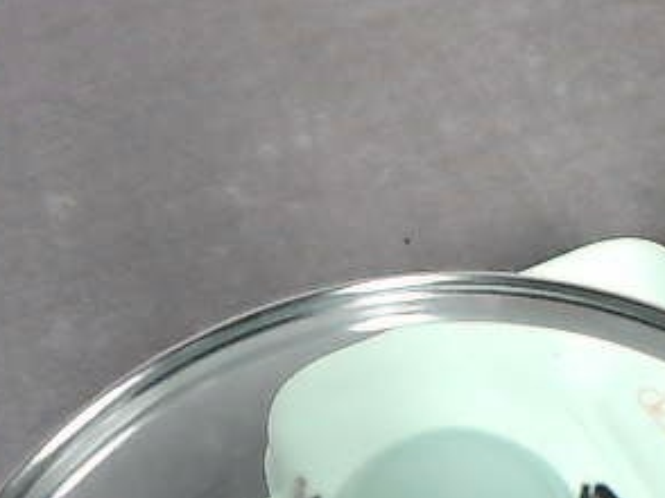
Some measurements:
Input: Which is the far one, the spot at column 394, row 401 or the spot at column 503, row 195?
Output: spot at column 503, row 195
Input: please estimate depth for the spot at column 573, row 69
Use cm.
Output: 54.0
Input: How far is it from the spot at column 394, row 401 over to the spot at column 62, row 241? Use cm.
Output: 34.9
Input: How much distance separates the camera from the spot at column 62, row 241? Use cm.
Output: 49.1
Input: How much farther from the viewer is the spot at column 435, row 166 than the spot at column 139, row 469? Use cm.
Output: 33.8
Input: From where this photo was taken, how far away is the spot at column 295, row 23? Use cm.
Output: 56.9
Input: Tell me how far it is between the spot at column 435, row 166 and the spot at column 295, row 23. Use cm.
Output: 12.5
